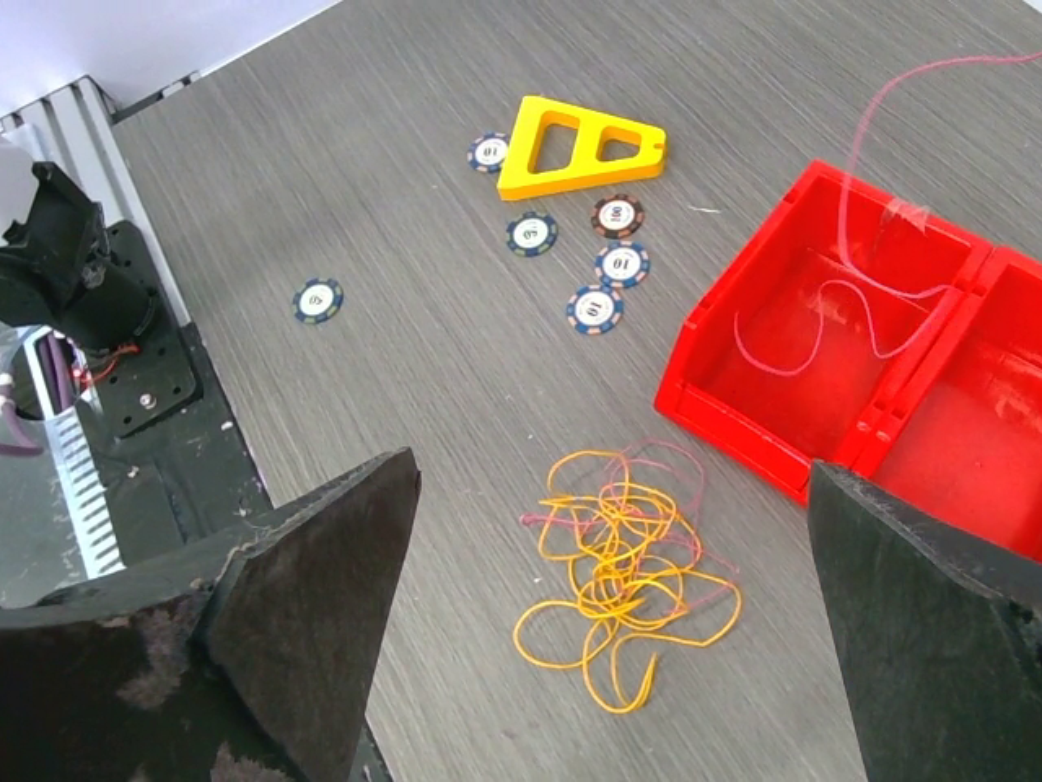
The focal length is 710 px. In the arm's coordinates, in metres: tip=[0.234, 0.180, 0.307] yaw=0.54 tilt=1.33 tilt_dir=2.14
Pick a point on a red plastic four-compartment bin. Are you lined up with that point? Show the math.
Red plastic four-compartment bin: at (1033, 424)
Going straight down, the gripper lands at: (673, 636)
Error right in the picture ≈ 0.226 m
Error up in the picture ≈ 0.122 m
Picture right, in the arm's axes = (cos(yaw), sin(yaw)) = (cos(0.54), sin(0.54)) = (0.858, 0.514)
Picture up, in the arm's axes = (-sin(yaw), cos(yaw)) = (-0.514, 0.858)
Move = error right · picture right + error up · picture up = 0.226 · (0.858, 0.514) + 0.122 · (-0.514, 0.858) = (0.131, 0.221) m
Target = tip + move = (0.234, 0.180) + (0.131, 0.221) = (0.365, 0.401) m
Distance to move = √(0.131² + 0.221²) = 0.257 m
Lined up (within 0.02 m)? 0.257 ≥ 0.02, so no
